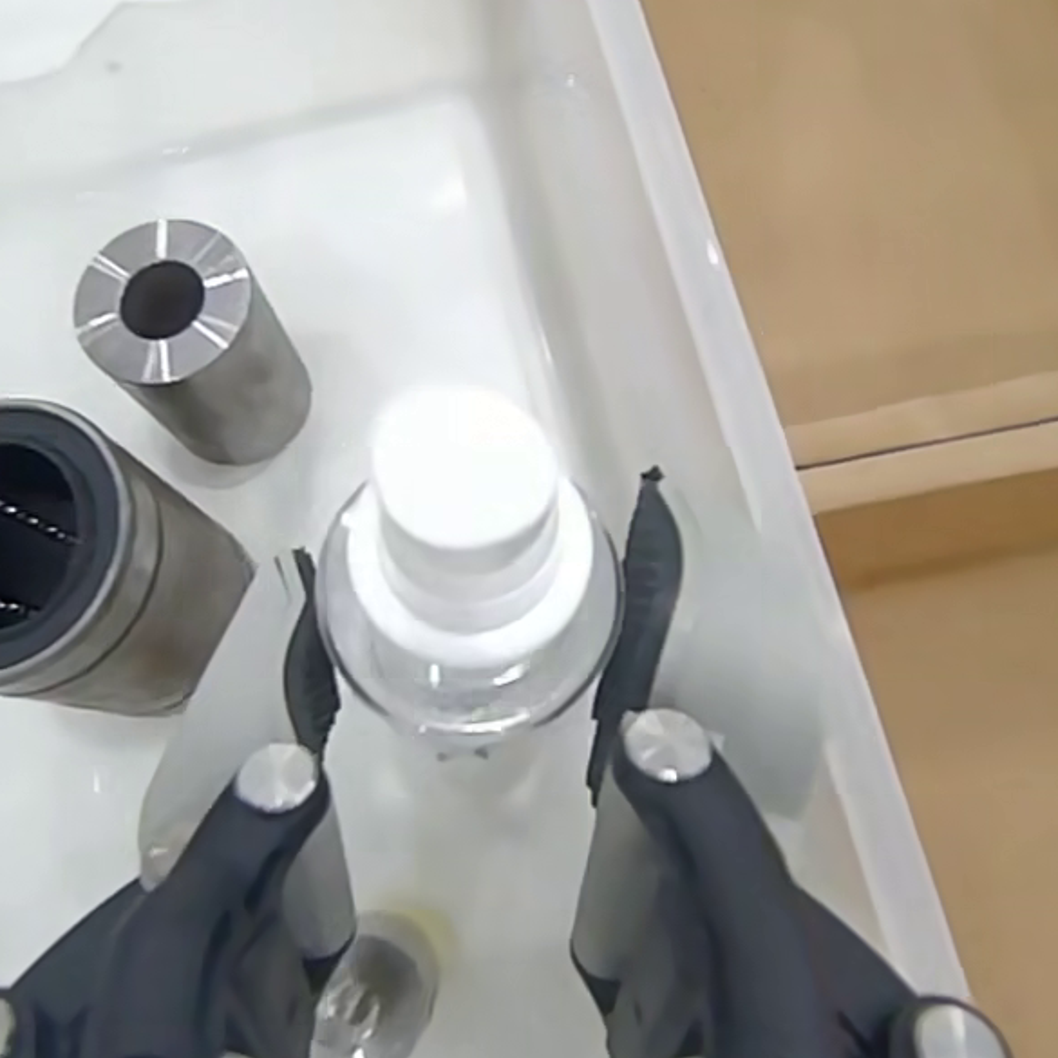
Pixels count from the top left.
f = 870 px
Does the small grey metal cylinder located at 172,310 stretch wider than 2.1 cm? -> Yep.
Of the white cap and the small grey metal cylinder located at 172,310, which sits deeper in the scene? -> The small grey metal cylinder.
So how long's the small grey metal cylinder located at 172,310 (cm)? -> 5.8 cm.
Can you measure the white cap located at 478,541 to the small grey metal cylinder located at 172,310 (cm)? -> 12.6 cm.
Range to the larger dark linear bearing located at 28,554 (cm)? -> 17.8 cm.
